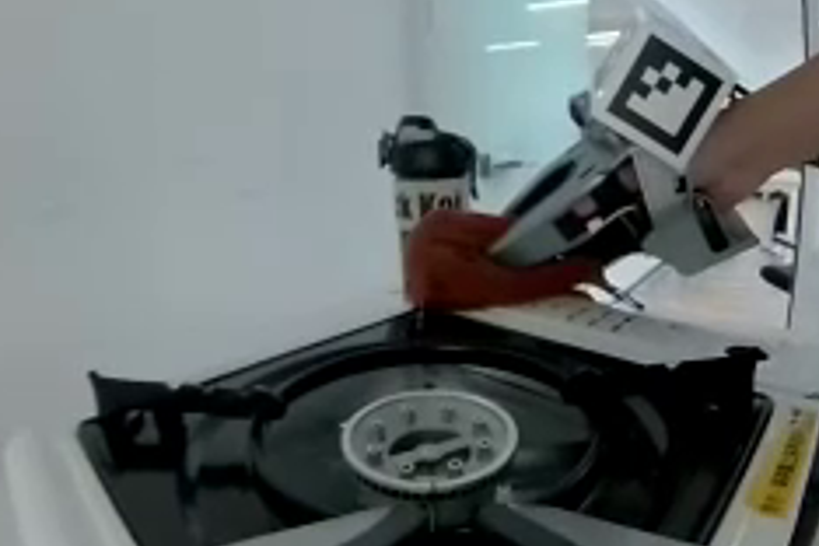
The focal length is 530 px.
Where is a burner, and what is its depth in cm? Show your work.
Pixel: (446, 439)
Endpoints: (341, 452), (515, 434)
Size in the image = √((515 − 341)² + (452 − 434)²) = 175 px
Physical size ≈ 6.5 cm
Distance = focal length × physical size / size in the image = 530 × 6.5 / 175 = 19.7 cm
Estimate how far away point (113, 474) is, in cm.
15.9
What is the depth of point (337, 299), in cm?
121.2
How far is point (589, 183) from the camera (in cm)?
31.7
